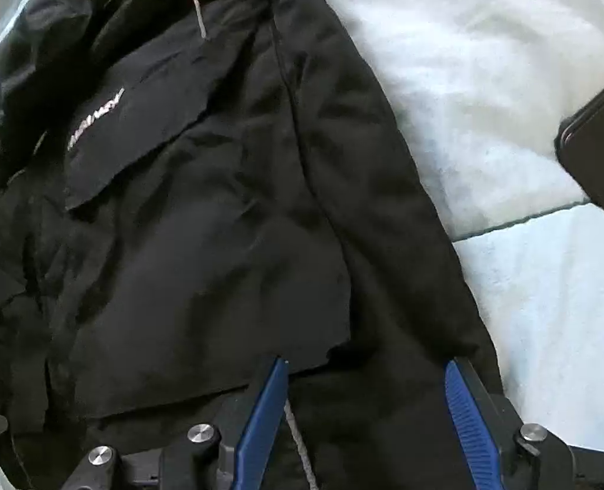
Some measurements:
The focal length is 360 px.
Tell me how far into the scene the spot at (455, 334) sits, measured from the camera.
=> I'd estimate 120 mm.
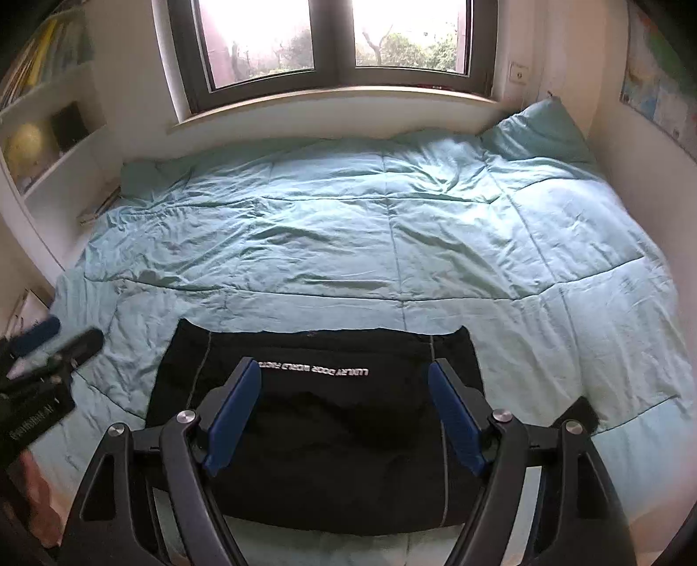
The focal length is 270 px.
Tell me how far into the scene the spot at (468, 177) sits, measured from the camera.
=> I'd estimate 725 mm.
